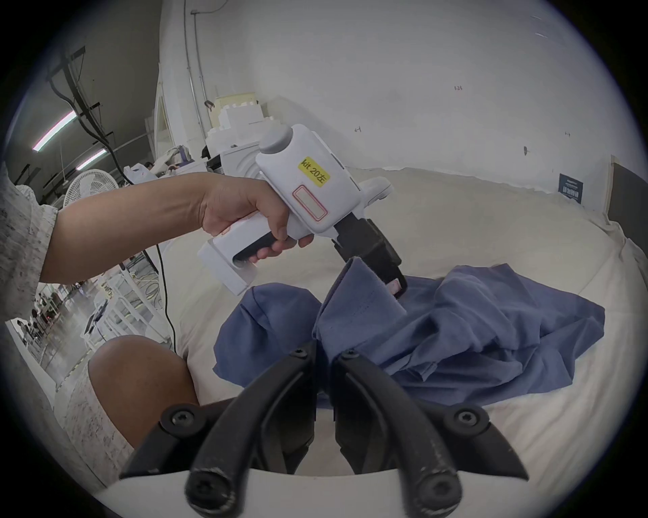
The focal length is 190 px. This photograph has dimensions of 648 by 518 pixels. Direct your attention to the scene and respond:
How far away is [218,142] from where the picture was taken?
973mm

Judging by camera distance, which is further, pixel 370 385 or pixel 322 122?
pixel 322 122

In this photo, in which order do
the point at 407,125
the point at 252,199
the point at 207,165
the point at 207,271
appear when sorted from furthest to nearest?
the point at 207,165 → the point at 407,125 → the point at 207,271 → the point at 252,199

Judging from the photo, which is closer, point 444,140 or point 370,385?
point 370,385

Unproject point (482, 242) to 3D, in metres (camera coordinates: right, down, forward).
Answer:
(0.296, -0.031, 0.278)

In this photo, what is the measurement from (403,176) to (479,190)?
12.51 inches

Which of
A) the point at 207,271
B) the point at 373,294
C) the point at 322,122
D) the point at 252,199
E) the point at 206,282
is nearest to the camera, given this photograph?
the point at 373,294

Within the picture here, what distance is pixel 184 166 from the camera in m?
0.828

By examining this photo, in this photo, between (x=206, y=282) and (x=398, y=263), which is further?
(x=206, y=282)

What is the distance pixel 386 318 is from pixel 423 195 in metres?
0.525

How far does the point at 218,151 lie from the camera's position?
3.284 ft

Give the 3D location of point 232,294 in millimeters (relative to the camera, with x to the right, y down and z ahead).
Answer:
(-169, 65, 323)

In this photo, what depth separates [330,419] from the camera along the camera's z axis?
5.49 inches

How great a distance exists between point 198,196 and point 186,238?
0.724 metres

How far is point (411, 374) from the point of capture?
145mm

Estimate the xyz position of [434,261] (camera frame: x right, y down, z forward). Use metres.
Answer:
(0.178, 0.004, 0.276)

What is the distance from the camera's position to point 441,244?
30.5 cm

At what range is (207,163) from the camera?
3.362 ft

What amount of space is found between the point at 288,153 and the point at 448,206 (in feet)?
1.445

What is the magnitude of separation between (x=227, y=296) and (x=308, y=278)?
6.27 inches

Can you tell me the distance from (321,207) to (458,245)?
0.895 ft

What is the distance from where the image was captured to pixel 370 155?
1.073 m

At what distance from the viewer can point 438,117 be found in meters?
0.676
